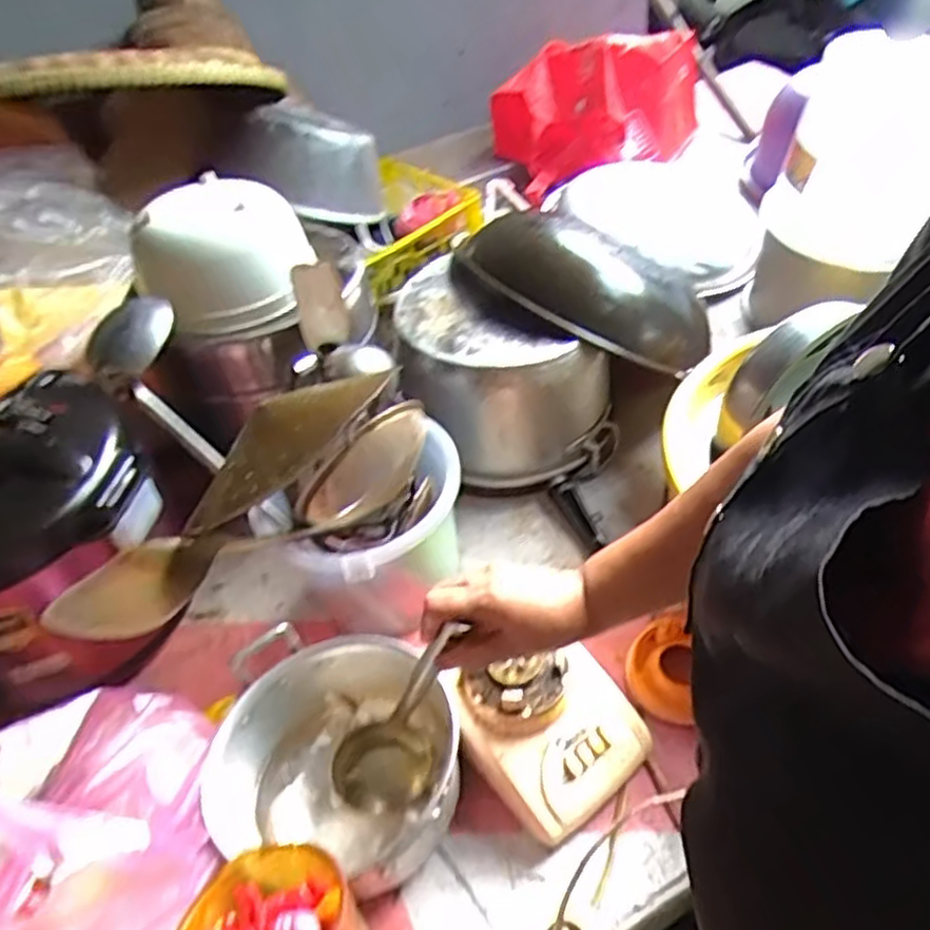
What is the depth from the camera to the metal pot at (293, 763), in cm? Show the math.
Edges: (361, 635), (361, 900)
Actual span across the line of sight: about 25.2 cm
Span in the image = 900 - 635 = 265 px
Focal length: about 730 px
Depth = focal length * actual span / span in the image = 730 * 25.2 / 265 = 69.4 cm
